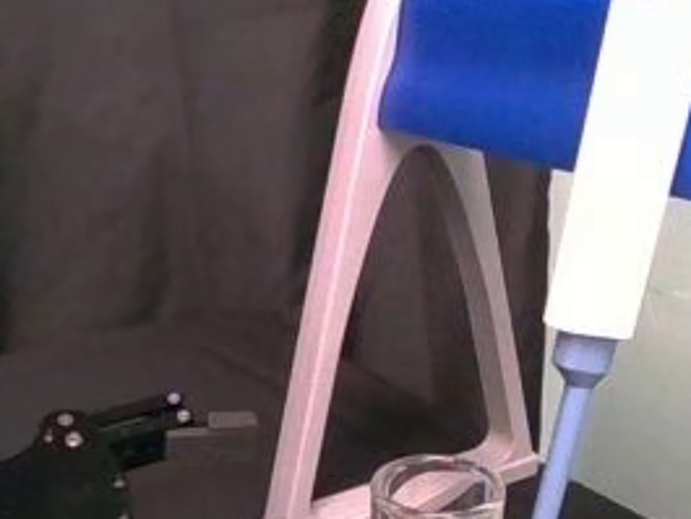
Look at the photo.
<question>Determine the distance from the spot at pixel (588, 429) to the spot at pixel (249, 63).
a. 468mm
b. 325mm</question>
<answer>a.</answer>
<question>Which is the more faraway one, the spot at pixel (249, 63) or the spot at pixel (235, 507)?
a. the spot at pixel (235, 507)
b. the spot at pixel (249, 63)</question>
<answer>b.</answer>
<question>Give me the range from the camera to the spot at pixel (243, 502).
a. 147mm
b. 550mm
c. 284mm
d. 76mm</question>
<answer>b.</answer>
<question>How far does the spot at pixel (556, 447) lie from the point of view of this shot?
a. 337mm
b. 546mm
c. 883mm</question>
<answer>a.</answer>
